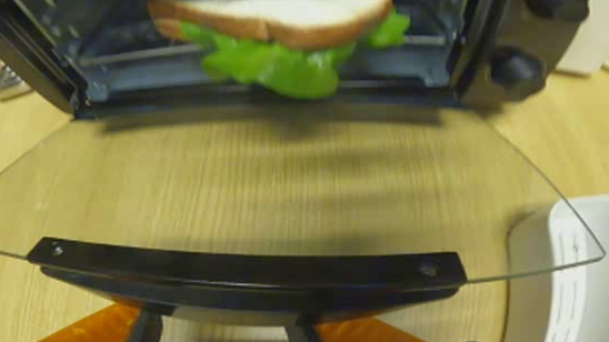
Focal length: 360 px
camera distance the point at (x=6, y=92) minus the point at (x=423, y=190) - 7.7 centimeters
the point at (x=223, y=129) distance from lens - 25.7 centimeters
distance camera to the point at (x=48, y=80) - 20.8 centimeters
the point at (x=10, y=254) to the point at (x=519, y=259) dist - 37.4 centimeters
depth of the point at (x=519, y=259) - 19.4 centimeters
